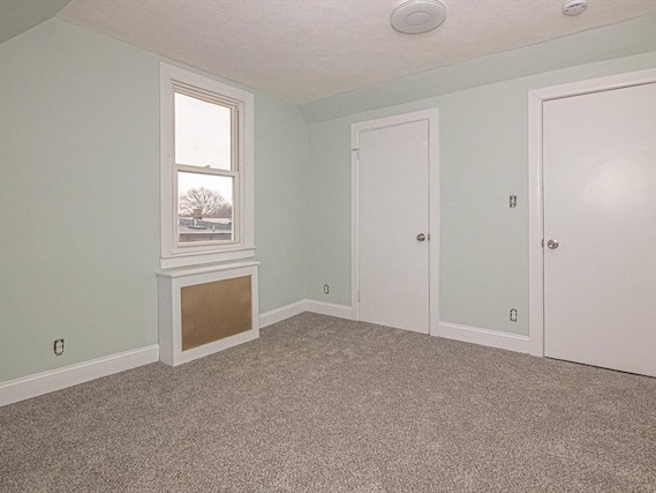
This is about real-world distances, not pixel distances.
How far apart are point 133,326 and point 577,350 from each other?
3.50 m

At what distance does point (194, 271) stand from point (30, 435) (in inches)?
56.4

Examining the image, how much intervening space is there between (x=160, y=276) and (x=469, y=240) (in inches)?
107

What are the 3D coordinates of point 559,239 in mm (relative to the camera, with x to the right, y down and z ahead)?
(1861, -55, 3024)

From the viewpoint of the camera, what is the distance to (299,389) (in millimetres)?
2434

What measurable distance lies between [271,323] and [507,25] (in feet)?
10.9

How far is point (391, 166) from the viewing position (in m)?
3.87

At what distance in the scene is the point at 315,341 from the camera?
345 cm

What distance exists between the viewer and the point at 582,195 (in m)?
2.92

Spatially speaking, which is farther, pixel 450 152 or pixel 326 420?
pixel 450 152

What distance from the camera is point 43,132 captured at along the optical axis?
2291 mm

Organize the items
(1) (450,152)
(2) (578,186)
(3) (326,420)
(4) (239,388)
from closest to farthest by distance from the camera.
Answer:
(3) (326,420) → (4) (239,388) → (2) (578,186) → (1) (450,152)

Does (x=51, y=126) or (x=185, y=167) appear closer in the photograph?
(x=51, y=126)

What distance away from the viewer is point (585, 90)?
286 centimetres

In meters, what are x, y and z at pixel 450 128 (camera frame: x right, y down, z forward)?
(1.14, -1.10, 3.49)

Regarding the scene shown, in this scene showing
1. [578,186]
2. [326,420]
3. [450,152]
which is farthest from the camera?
[450,152]

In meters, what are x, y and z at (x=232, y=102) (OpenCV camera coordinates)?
(-0.94, -1.41, 3.57)

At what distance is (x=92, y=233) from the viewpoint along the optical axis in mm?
2546

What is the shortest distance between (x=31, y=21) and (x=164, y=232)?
1.53 meters

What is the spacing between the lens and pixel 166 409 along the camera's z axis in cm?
216

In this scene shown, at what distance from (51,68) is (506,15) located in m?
2.95

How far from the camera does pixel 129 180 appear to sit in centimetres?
274

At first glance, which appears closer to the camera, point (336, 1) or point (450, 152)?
point (336, 1)
